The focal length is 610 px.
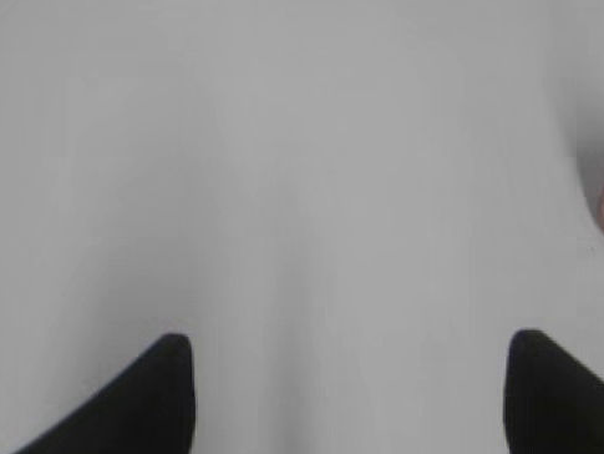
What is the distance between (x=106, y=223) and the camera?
0.398 meters

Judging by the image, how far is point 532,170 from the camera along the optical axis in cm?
43.9

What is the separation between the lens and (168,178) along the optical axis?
1.368 ft

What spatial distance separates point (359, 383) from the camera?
356mm

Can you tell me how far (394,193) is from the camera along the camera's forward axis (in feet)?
1.383

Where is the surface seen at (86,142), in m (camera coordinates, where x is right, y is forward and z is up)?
(-0.147, 0.428, 0.058)

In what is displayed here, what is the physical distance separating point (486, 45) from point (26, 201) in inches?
14.52

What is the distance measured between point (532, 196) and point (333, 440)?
21.9cm

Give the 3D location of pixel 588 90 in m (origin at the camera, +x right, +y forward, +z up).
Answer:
(0.232, 0.483, 0.111)

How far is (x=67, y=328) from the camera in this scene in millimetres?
364

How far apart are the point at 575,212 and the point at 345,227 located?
16.5cm

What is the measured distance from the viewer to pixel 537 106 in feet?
1.545

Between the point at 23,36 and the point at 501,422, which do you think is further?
the point at 23,36

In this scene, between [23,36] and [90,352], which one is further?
[23,36]

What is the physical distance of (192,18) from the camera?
493 mm

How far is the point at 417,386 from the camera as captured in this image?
35.8 cm

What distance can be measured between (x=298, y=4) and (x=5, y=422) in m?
0.369

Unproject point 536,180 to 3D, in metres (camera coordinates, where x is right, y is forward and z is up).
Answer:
(0.170, 0.435, 0.034)

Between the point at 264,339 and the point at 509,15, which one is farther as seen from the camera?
the point at 509,15

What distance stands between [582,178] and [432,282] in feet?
0.486

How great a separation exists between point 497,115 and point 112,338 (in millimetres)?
316
